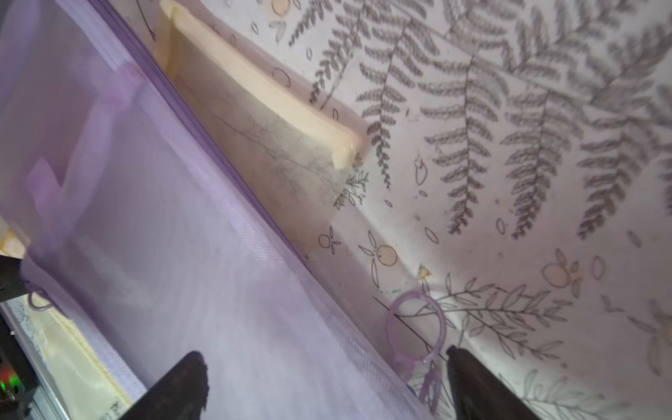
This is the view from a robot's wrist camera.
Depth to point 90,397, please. 8.6 in.
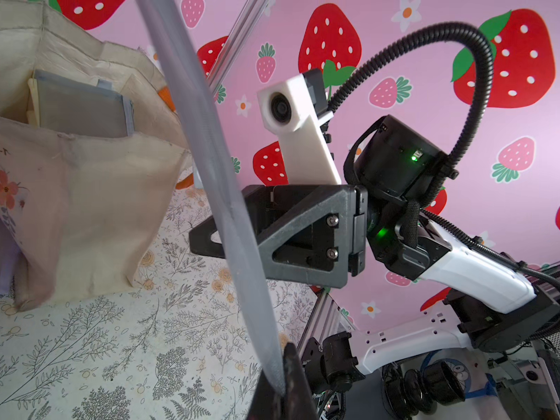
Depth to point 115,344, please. 13.5 in.
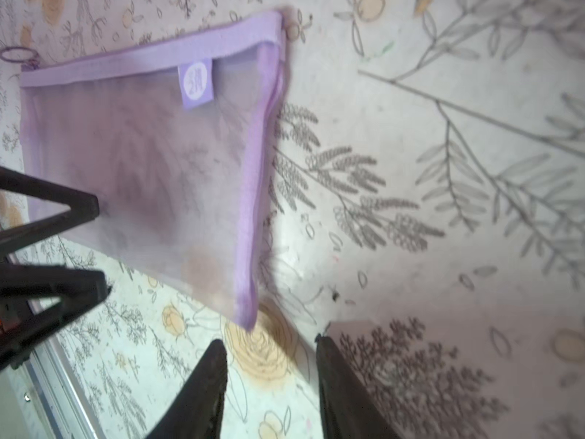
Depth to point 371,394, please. 3.7 in.
